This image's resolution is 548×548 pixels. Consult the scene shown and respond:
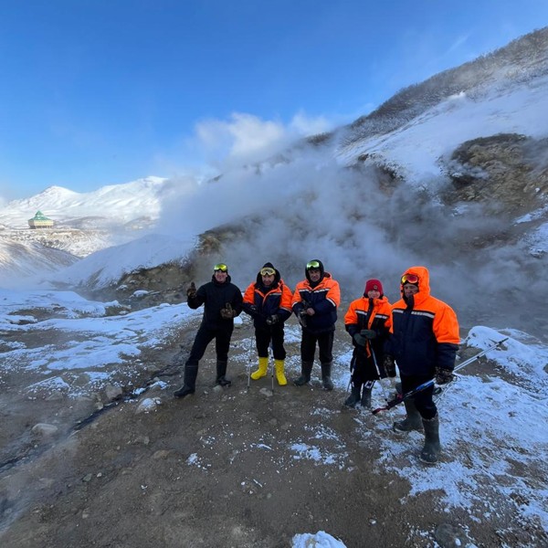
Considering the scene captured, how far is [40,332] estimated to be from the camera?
7586 millimetres

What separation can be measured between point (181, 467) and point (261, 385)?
6.01ft

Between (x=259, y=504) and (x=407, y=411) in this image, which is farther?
(x=407, y=411)

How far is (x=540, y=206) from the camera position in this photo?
12.0 meters

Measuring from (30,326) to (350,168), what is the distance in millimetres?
16285

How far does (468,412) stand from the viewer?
4246mm

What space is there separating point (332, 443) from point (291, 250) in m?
12.2

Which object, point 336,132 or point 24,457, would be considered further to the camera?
point 336,132

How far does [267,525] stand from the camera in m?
2.67

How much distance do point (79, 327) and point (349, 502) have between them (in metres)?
7.45

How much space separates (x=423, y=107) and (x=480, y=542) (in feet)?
104

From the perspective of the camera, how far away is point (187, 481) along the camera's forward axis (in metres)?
3.12

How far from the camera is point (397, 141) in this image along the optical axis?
1962 centimetres

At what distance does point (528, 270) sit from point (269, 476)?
1057 cm

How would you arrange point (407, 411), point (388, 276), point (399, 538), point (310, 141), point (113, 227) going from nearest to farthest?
1. point (399, 538)
2. point (407, 411)
3. point (388, 276)
4. point (310, 141)
5. point (113, 227)

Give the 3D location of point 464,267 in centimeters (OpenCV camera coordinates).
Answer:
(664, -24, 1152)

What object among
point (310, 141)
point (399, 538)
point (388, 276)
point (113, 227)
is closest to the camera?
point (399, 538)

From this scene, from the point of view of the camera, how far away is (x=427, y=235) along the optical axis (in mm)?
13633

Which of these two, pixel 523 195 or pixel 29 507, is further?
pixel 523 195

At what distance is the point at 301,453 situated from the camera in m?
3.49

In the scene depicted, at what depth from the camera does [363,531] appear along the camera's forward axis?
2.63m

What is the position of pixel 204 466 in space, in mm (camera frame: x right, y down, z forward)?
(-704, 1936, 3328)

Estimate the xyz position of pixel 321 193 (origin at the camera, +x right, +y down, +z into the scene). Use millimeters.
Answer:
(2471, -4246, 17359)
